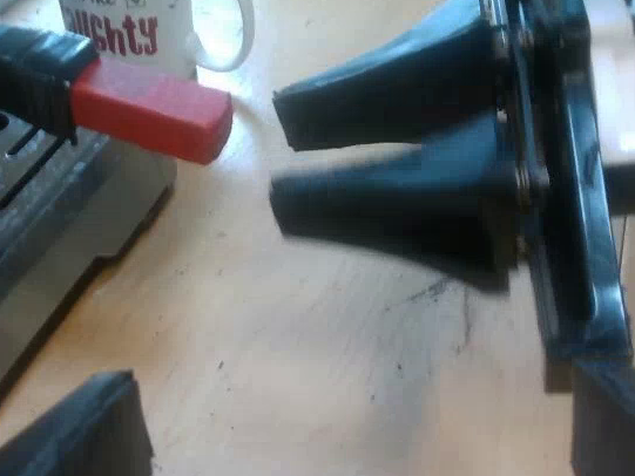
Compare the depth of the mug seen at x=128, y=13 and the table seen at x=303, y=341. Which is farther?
the mug
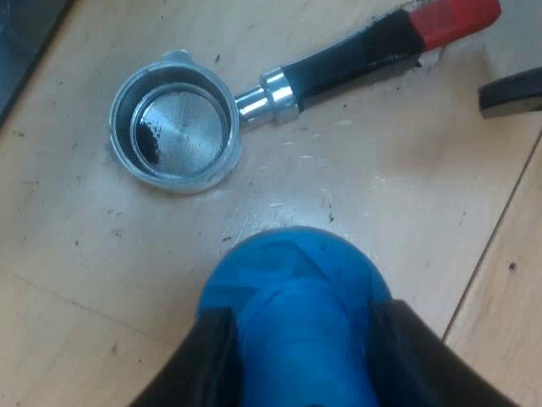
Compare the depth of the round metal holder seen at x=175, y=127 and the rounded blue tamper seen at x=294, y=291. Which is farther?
the round metal holder
